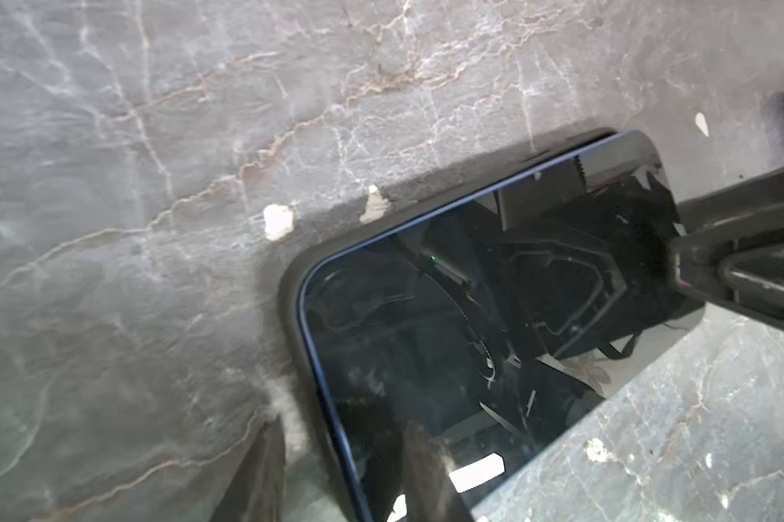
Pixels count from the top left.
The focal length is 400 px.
To bring the tool in line with the phone, nudge it right.
For the fingertips to be even with the phone, the arm must advance 1 in.
